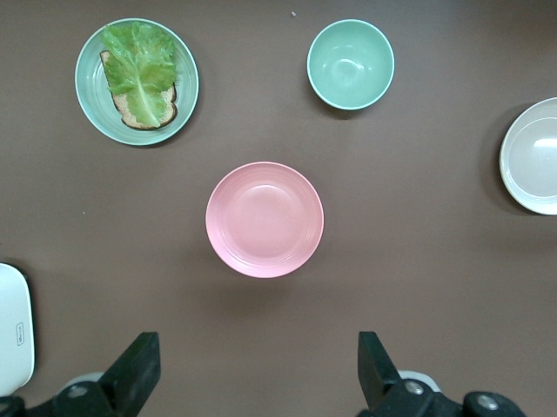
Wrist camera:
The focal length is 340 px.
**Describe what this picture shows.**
A brown tabletop seen from above holds a pink plate, a mint-green bowl, a white dish, a mint-green plate with lettuce on bread, and a partly visible white object, with two black gripper parts at the bottom edge.

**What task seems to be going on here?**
A robot seems to be making a sandwich or handling food and dishes on a table.

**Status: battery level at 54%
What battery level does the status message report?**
The battery level is 54%.

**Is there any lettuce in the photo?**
Yes, there is.

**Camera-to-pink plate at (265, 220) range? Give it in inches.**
23.3 inches.

